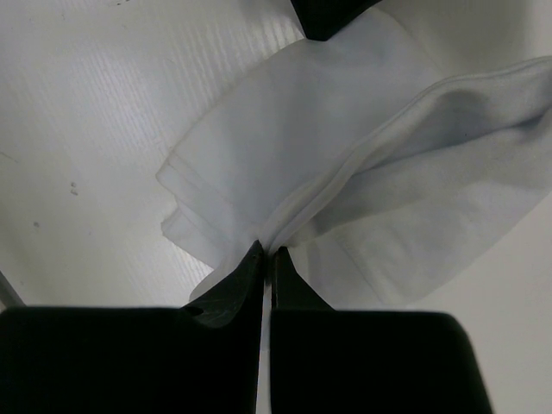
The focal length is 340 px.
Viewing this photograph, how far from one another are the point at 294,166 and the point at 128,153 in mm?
104

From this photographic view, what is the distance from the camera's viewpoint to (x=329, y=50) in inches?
7.26

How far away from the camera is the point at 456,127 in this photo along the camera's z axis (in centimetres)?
20.2

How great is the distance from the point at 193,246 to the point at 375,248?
0.124 m

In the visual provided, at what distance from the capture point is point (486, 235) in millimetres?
225

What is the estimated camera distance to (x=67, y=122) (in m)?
0.203

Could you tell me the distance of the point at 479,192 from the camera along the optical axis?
8.35 inches

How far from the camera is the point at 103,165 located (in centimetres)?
21.3

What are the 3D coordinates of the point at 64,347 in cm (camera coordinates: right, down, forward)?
(-2.1, 1.3, 3.1)

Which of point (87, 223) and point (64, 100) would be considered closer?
point (64, 100)

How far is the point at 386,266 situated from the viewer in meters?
0.234

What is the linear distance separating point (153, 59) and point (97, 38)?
1.26 inches

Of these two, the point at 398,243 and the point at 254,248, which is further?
the point at 398,243

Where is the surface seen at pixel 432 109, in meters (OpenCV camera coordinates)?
(0.087, -0.056, 0.198)

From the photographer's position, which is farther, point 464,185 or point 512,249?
point 512,249

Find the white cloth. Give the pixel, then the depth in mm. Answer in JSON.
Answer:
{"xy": [276, 147], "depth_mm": 206}

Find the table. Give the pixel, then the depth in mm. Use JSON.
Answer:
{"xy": [78, 111], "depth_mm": 201}

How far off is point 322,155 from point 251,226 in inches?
2.56

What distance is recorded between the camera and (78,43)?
188mm
